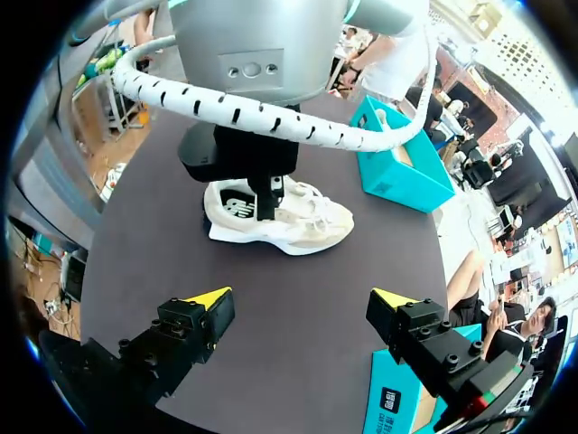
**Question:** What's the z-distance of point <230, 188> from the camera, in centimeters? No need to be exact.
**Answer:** 31

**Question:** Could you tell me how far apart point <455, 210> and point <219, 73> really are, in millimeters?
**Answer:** 1962

